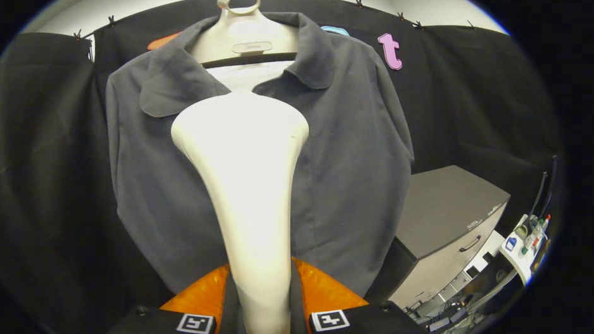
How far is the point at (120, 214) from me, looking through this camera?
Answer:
About 208mm from the camera.
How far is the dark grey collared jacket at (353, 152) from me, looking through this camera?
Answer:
About 304mm from the camera.
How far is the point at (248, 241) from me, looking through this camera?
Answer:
About 102mm from the camera.
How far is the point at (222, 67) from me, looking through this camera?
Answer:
About 221mm from the camera.
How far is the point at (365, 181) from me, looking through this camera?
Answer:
About 323mm from the camera.
